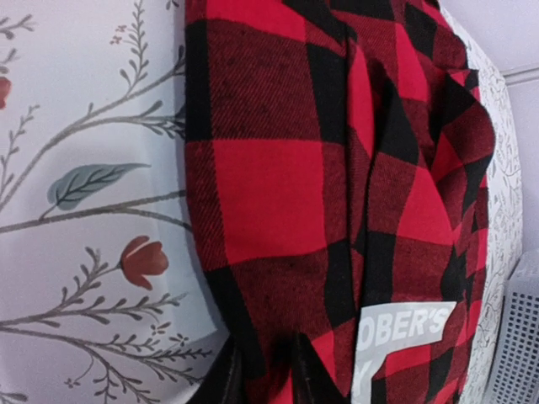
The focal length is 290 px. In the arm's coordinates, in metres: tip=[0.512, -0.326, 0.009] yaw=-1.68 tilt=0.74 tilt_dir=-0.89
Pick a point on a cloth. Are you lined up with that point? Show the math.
Cloth: pixel (339, 139)
Going straight down, the gripper lands at: (267, 343)
Gap right in the image ≈ 0.024 m
Gap up in the image ≈ 0.073 m
Image right, in the arm's axes = (cos(yaw), sin(yaw)) = (cos(-1.68), sin(-1.68)) = (-0.109, -0.994)
Image up, in the arm's axes = (-sin(yaw), cos(yaw)) = (0.994, -0.109)
Move = gap right × image right + gap up × image up = 0.024 × (-0.109, -0.994) + 0.073 × (0.994, -0.109) = (0.070, -0.032) m
New position = tip + move = (0.512, -0.326) + (0.070, -0.032) = (0.582, -0.358) m
Length of the move = √(0.070² + (-0.032)²) = 0.077 m
Lined up (within 0.02 m)? 0.077 ≥ 0.02, so no
